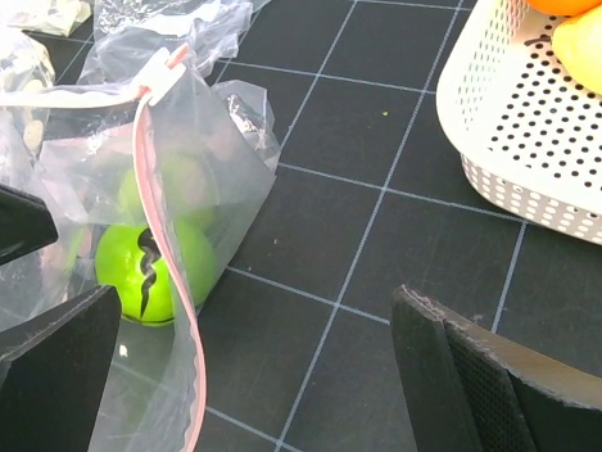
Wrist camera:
Input: Is the white basket at (548,154) left or right of the robot hand?
Output: Right
Input: Horizontal alignment with the shiny green fruit at (129,263) requires moving which way, left or right?
Output: Left
Input: Along the gripper's forward direction, how far do the fingertips have left to the shiny green fruit at (129,263)? Round it.
Output: 11 cm
Input: What advance is still needed to bring the fingertips level with the white basket at (548,154)? Round it.
Output: 22 cm
